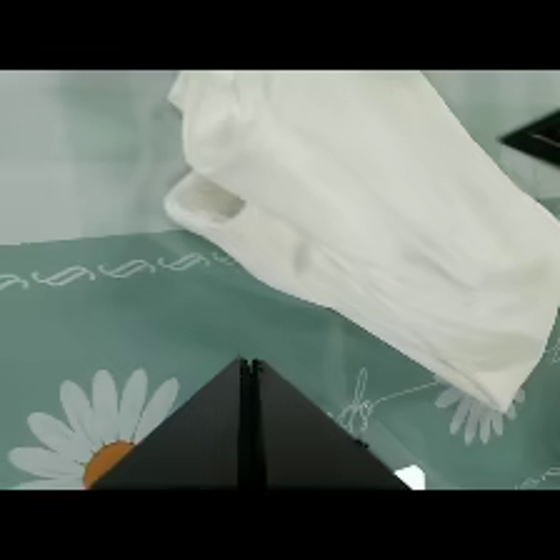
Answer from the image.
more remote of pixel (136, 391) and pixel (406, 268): pixel (406, 268)
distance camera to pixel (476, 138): 0.473 m
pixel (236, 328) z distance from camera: 0.369 m
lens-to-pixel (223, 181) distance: 0.361 m
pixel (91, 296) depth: 0.322 m
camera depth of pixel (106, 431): 0.329 m
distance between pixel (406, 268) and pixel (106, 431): 0.228 m
